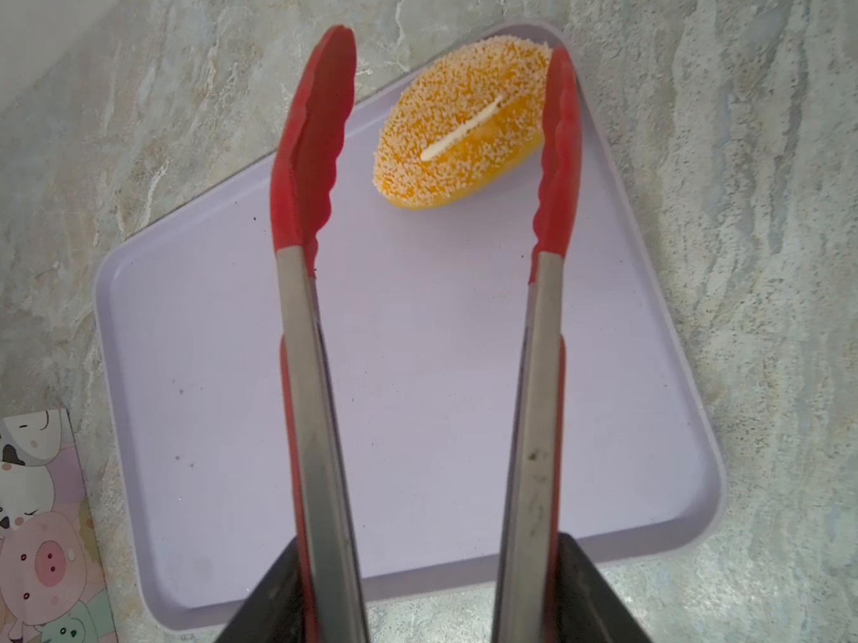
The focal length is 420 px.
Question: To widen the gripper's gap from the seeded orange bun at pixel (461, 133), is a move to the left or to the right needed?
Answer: left

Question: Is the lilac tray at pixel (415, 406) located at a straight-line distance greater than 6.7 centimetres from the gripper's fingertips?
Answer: Yes.

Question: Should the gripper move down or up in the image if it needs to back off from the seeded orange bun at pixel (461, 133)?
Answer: down

